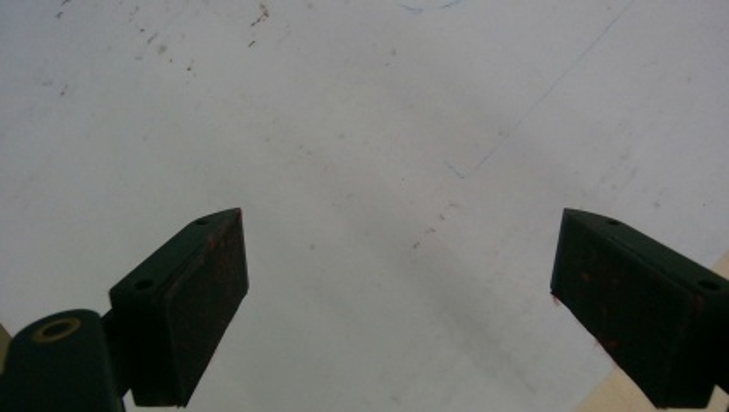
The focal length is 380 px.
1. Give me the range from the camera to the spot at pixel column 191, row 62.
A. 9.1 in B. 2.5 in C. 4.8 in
A
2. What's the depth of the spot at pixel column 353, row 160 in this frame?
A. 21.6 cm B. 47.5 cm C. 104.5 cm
A
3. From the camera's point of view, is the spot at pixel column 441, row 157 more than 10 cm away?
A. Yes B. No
A
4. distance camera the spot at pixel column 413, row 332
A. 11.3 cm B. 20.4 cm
B
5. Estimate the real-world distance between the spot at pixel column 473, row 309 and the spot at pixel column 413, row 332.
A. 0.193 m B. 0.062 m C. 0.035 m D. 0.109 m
C
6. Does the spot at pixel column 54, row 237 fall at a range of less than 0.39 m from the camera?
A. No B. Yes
B
